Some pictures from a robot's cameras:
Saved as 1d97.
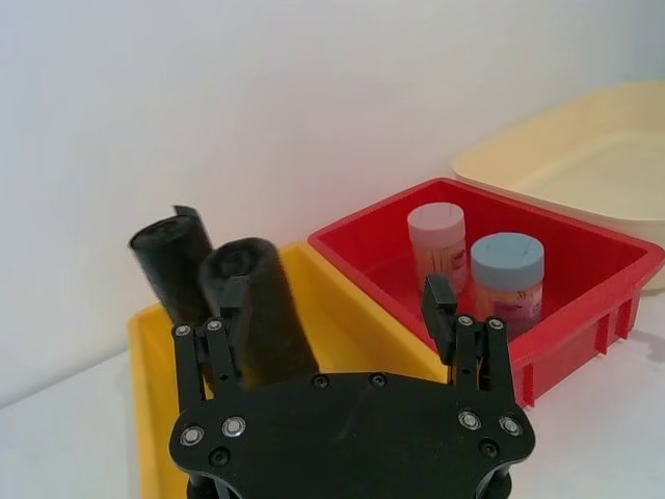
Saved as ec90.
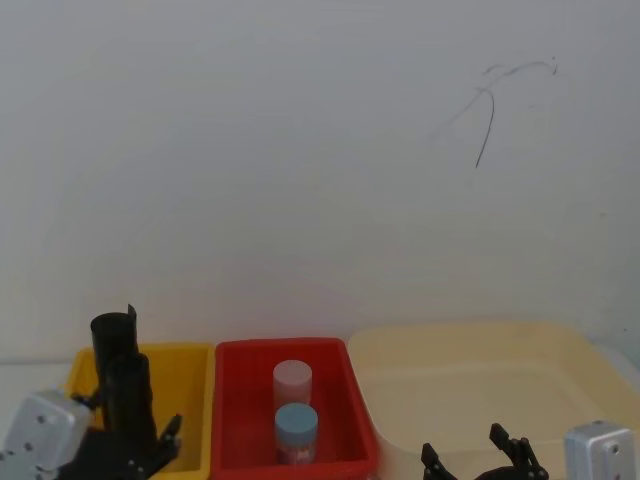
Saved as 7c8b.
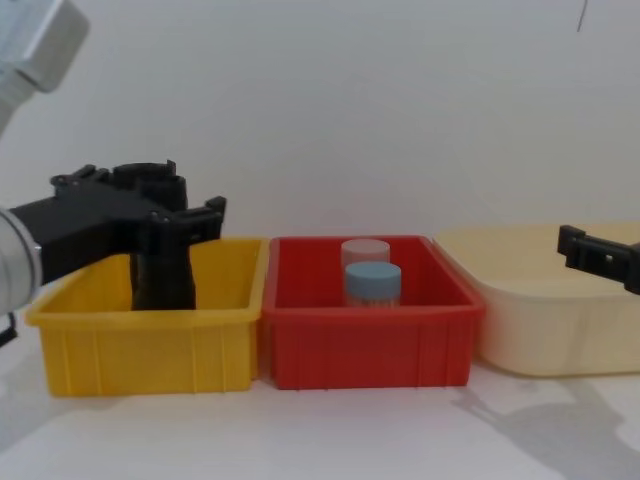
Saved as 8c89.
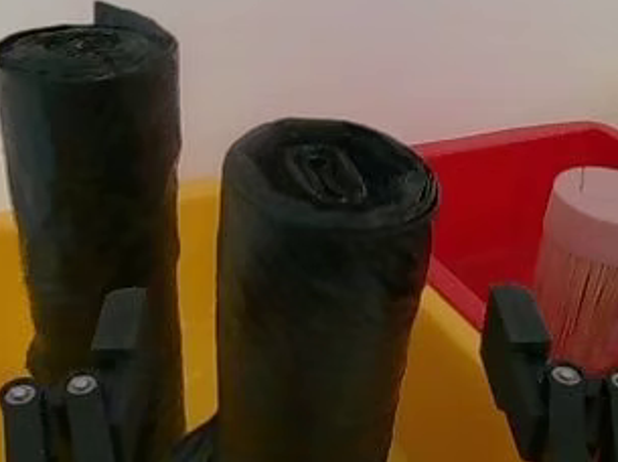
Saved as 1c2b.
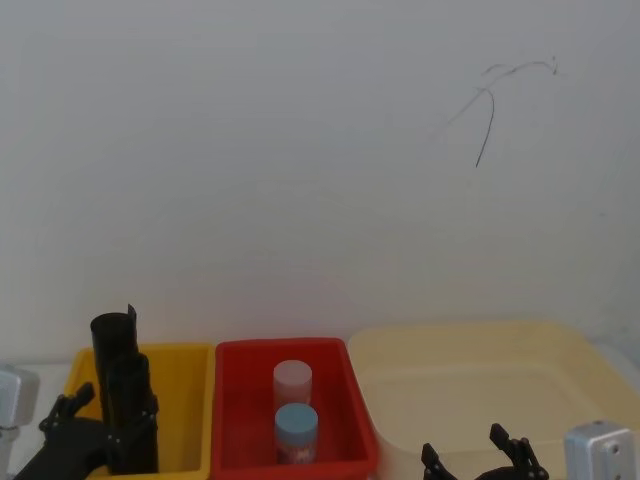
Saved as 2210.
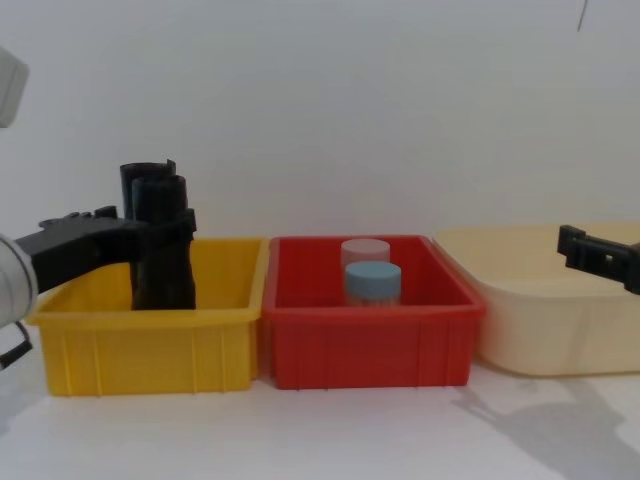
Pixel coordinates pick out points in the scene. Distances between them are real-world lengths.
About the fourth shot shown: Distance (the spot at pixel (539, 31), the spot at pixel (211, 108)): 0.221 m
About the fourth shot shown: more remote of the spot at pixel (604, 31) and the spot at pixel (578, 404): the spot at pixel (604, 31)
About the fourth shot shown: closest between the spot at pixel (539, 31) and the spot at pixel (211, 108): the spot at pixel (211, 108)
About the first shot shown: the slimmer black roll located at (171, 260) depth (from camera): 0.239 m
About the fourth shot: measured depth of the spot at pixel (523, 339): 0.165 m
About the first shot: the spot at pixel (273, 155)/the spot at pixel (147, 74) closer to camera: the spot at pixel (147, 74)
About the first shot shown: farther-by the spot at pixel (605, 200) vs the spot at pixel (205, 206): 0.086 m
